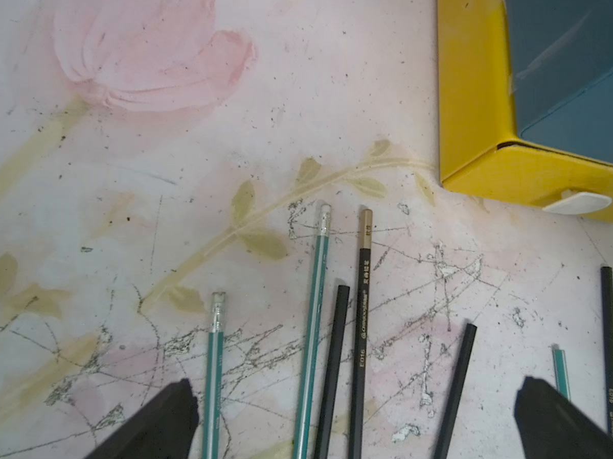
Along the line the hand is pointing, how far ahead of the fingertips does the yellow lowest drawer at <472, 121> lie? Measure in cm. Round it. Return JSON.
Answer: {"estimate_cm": 16}
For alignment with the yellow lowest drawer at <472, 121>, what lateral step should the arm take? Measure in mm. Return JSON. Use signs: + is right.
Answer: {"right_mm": 74}
